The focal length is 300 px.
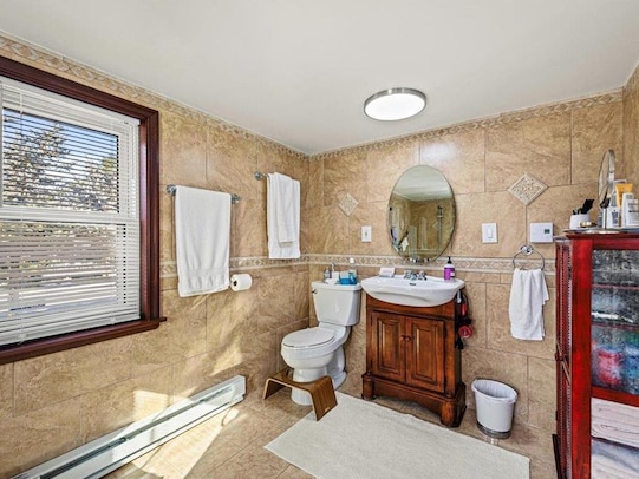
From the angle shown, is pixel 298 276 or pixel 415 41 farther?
pixel 298 276

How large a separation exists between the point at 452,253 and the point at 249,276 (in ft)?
5.15

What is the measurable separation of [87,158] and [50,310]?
808 mm

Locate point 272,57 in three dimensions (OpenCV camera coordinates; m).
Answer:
(-0.23, -0.90, 1.48)

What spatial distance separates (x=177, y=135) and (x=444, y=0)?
5.41 ft

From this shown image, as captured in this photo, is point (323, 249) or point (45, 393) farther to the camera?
point (323, 249)

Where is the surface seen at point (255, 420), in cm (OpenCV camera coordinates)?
(-44, 127, 205)

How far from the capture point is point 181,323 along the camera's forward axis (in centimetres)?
195

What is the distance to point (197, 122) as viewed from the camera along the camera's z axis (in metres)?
2.08

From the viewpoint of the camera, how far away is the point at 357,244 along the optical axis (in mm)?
2709

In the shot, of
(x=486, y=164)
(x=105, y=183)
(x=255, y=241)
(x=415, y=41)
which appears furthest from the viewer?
(x=255, y=241)

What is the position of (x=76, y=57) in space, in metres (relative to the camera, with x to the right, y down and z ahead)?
(-1.21, -0.91, 1.51)

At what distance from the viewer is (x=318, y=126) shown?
2.35 m

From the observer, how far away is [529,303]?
73.6 inches

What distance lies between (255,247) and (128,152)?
3.60ft

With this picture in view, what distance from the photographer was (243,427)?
197cm

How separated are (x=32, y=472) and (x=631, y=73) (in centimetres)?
356

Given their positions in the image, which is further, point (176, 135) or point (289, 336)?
point (289, 336)

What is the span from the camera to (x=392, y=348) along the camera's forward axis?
2.18m

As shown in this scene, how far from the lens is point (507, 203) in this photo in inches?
79.8

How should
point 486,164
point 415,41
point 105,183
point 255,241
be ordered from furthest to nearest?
1. point 255,241
2. point 486,164
3. point 105,183
4. point 415,41

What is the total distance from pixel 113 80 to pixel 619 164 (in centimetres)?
298

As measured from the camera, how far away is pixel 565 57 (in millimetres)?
1453
